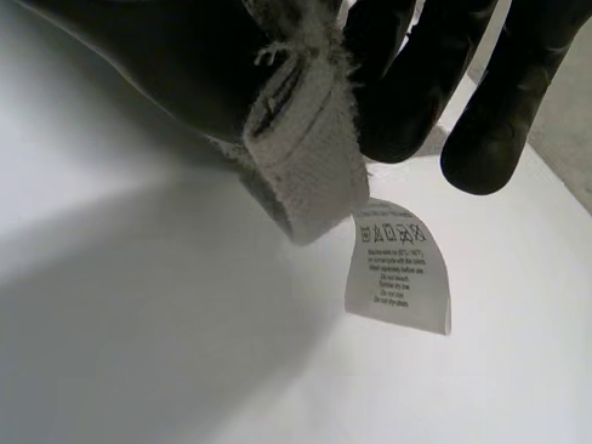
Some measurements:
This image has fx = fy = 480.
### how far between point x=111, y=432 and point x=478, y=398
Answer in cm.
18.0 centimeters or so.

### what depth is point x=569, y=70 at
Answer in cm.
Close to 55.2 centimeters.

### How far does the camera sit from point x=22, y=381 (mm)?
Approximately 143 millimeters.

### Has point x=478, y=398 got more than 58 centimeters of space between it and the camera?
No.

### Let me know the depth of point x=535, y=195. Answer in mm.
Maybe 504 millimeters.

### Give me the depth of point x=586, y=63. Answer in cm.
Around 54.0 centimeters.

